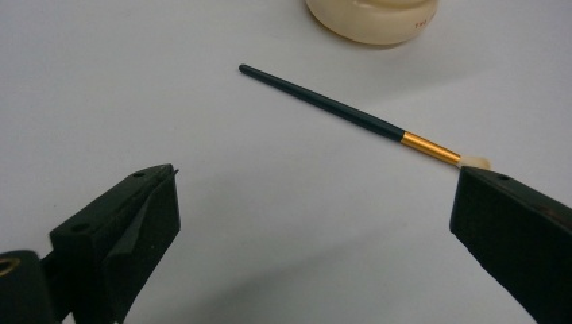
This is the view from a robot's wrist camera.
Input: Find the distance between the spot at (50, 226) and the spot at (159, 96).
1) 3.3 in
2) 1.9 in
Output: 1
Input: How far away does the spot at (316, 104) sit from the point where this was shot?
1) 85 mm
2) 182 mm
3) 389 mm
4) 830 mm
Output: 2
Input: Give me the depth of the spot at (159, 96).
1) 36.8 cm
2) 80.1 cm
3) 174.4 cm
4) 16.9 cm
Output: 4
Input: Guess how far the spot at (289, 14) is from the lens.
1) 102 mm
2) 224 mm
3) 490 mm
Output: 2
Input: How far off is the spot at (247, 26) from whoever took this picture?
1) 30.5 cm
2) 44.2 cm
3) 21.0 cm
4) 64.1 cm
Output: 3
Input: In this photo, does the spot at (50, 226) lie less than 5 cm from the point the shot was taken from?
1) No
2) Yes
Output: 1
